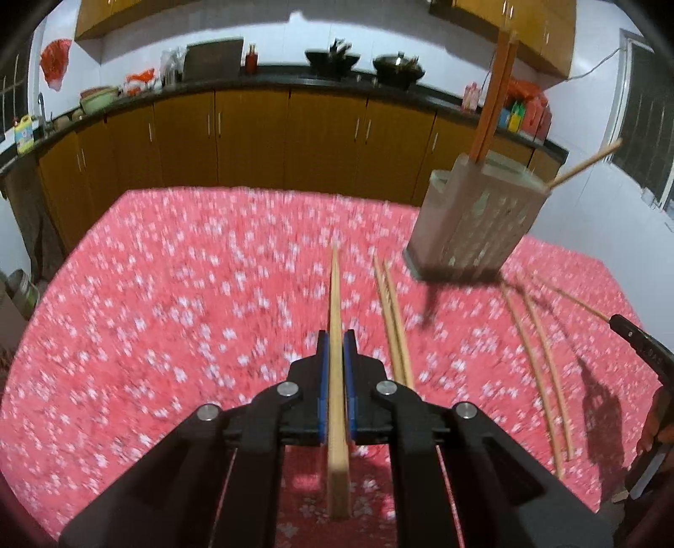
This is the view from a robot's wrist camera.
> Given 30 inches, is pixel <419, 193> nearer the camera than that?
no
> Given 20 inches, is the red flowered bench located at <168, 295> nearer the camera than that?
yes
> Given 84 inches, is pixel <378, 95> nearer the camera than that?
yes
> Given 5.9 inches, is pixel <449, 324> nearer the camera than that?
no
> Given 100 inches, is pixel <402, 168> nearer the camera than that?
yes
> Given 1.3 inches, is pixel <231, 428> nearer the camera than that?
no
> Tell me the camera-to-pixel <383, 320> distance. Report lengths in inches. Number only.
9.2
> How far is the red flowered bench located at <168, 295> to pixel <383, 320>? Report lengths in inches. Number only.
8.2
